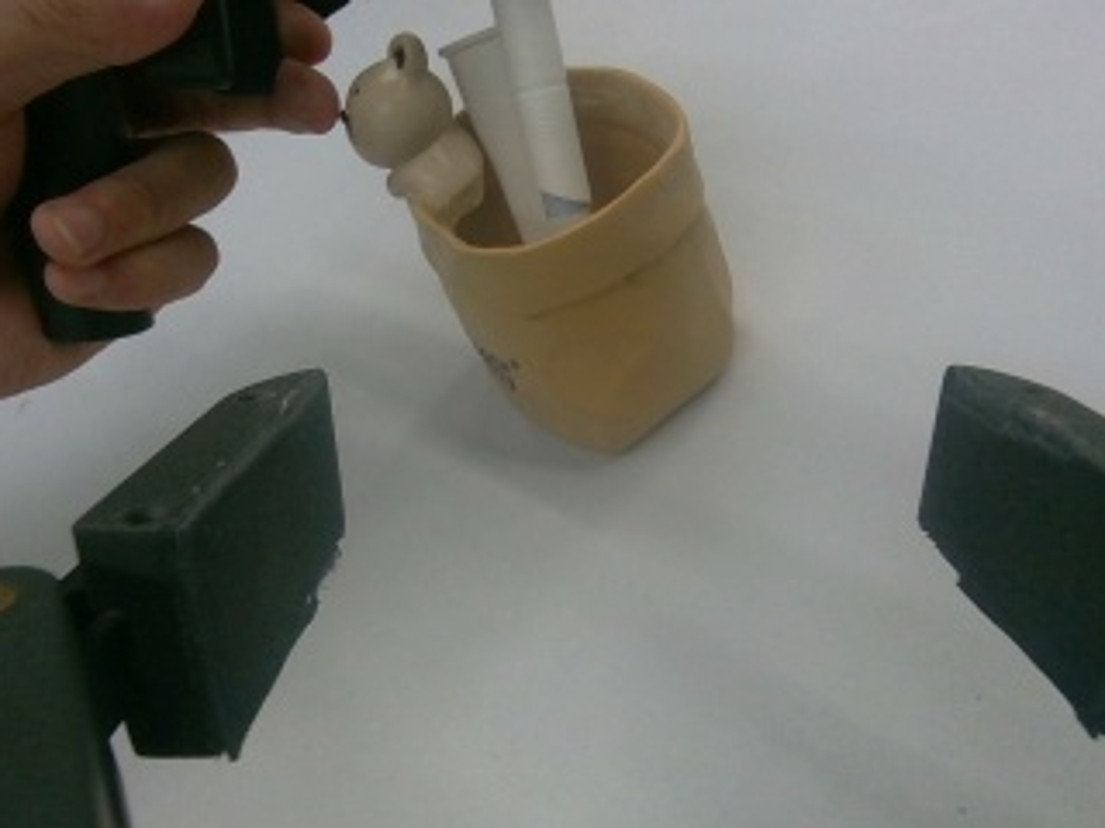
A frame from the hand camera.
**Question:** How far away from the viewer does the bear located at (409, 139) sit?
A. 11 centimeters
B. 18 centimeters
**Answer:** B.

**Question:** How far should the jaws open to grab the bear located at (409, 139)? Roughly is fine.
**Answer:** 2 centimeters

